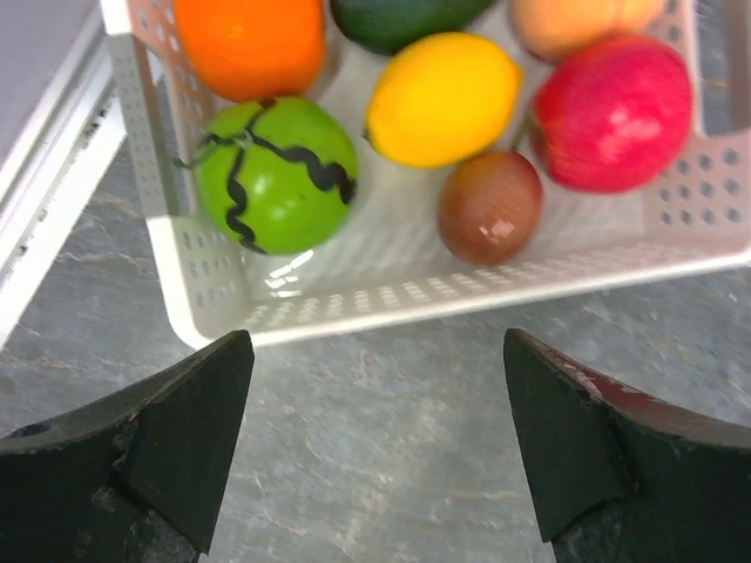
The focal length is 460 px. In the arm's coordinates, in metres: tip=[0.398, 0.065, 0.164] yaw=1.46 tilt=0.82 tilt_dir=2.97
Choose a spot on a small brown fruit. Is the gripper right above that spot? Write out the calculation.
Small brown fruit: pixel (491, 205)
Where the gripper would land: (367, 311)
Offset right in the image ~ 0.067 m
Offset up in the image ~ 0.053 m
Image right, in the arm's axes = (cos(yaw), sin(yaw)) = (cos(1.46), sin(1.46)) = (0.111, 0.994)
Image up, in the arm's axes = (-sin(yaw), cos(yaw)) = (-0.994, 0.111)
Move = offset right * image right + offset up * image up = 0.067 * (0.111, 0.994) + 0.053 * (-0.994, 0.111) = (-0.045, 0.072) m
Target = tip + move = (0.398, 0.065) + (-0.045, 0.072) = (0.353, 0.137) m
Distance to move = sqrt((-0.045)**2 + 0.072**2) = 0.085 m
Lined up (within 0.02 m)? 0.085 >= 0.02, so no
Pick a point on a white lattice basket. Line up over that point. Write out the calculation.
White lattice basket: pixel (469, 299)
Where the gripper would land: (367, 311)
Offset right in the image ~ 0.049 m
Offset up in the image ~ 0.005 m
Image right, in the arm's axes = (cos(yaw), sin(yaw)) = (cos(1.46), sin(1.46)) = (0.111, 0.994)
Image up, in the arm's axes = (-sin(yaw), cos(yaw)) = (-0.994, 0.111)
Move = offset right * image right + offset up * image up = 0.049 * (0.111, 0.994) + 0.005 * (-0.994, 0.111) = (0.000, 0.049) m
Target = tip + move = (0.398, 0.065) + (0.000, 0.049) = (0.398, 0.114) m
Distance to move = sqrt(0.000**2 + 0.049**2) = 0.049 m
Lined up before the move (within 0.02 m)? 0.049 >= 0.02, so no
